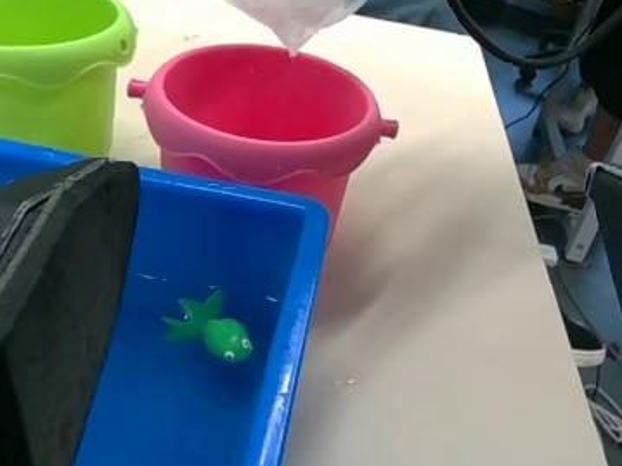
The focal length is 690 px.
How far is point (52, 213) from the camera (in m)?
0.072
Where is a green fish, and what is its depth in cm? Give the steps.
Position in the image: (226, 336)
Opposite edges: (205, 346), (223, 293)
Apparent span = sqrt((223 - 205)^2 + (346 - 293)^2) = 56 px
Real span ≈ 2.4 cm
Distance = focal length * real span / apparent span = 690 * 2.4 / 56 = 29.6 cm
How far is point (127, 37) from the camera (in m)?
0.381
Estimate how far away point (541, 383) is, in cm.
33.3
